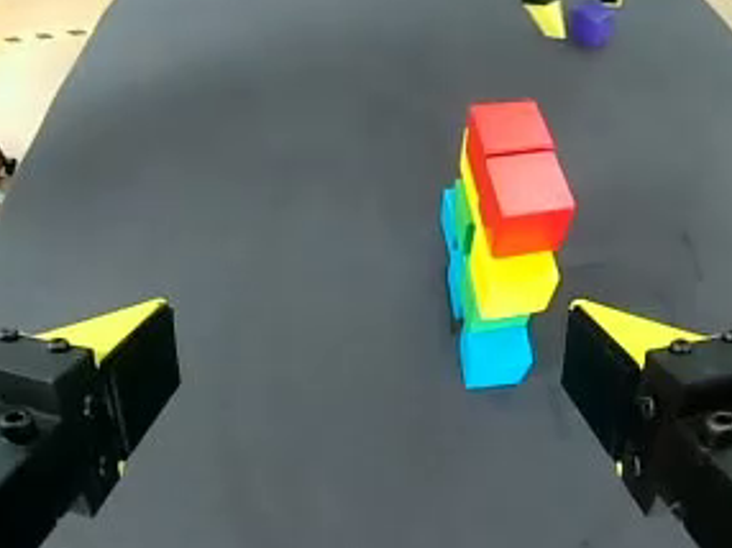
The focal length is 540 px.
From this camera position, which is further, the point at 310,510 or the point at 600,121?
the point at 600,121

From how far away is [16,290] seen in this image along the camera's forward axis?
1.050 feet

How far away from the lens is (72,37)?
1.83m

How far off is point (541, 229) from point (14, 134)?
1894mm

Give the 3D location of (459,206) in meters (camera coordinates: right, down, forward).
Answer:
(0.048, -0.035, 0.277)

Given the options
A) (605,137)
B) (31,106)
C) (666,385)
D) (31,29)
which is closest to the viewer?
(666,385)

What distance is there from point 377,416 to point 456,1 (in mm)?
397

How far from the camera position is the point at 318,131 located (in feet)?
1.26

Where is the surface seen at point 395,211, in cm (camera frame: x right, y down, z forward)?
(1.9, -4.0, 34.5)

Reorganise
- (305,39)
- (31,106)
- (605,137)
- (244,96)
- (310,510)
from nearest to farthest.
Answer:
(310,510)
(605,137)
(244,96)
(305,39)
(31,106)

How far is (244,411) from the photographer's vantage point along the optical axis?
11.04 inches

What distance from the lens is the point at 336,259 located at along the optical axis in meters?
0.33

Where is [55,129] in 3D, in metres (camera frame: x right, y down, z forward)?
(-0.271, -0.107, 0.402)

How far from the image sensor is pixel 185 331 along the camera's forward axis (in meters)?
0.31

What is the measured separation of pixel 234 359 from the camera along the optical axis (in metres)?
0.30

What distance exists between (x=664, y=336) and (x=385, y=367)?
8.43 inches

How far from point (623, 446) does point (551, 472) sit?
0.19 m

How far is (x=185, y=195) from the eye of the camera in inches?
14.16

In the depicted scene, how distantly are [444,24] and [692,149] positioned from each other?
0.25 m

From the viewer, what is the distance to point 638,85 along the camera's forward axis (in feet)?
1.29

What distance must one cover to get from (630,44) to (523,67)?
0.12m

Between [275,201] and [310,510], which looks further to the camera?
[275,201]

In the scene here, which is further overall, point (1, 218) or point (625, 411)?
point (1, 218)
